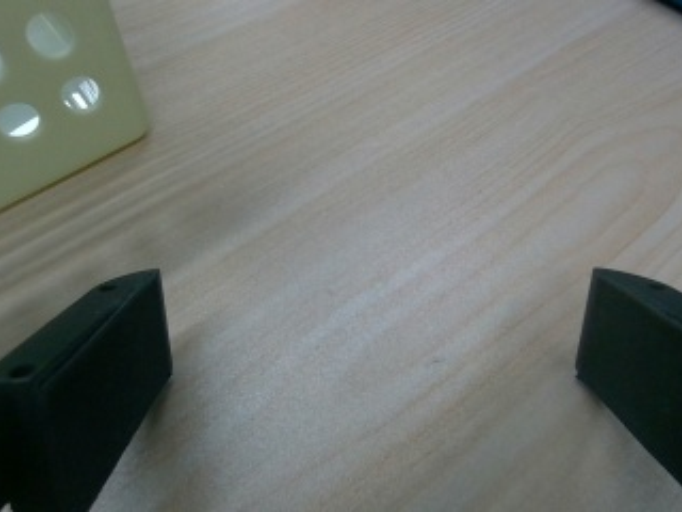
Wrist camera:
Input: Distance, the spot at (x=542, y=173) to the spot at (x=369, y=318)? Measure in inches. Leave out the unit.
Output: 2.6
Input: Which has more distance from the camera: the spot at (x=538, y=444) or the spot at (x=495, y=265)?
Output: spot at (x=495, y=265)
Input: Tell which is farther away: the spot at (x=369, y=318) or the spot at (x=542, y=173).
Output: spot at (x=542, y=173)
Input: Along the viewing direction, how far away is the spot at (x=644, y=220)? Measure in inches. Leave out the unit.
Output: 4.8
Input: What's the distance to the spot at (x=244, y=491) from the camera position? Measure in inches. Leave out the unit.
Output: 3.4
Input: Find the depth of the spot at (x=135, y=41). Measure in inches. Leave out the unit.
Output: 6.3
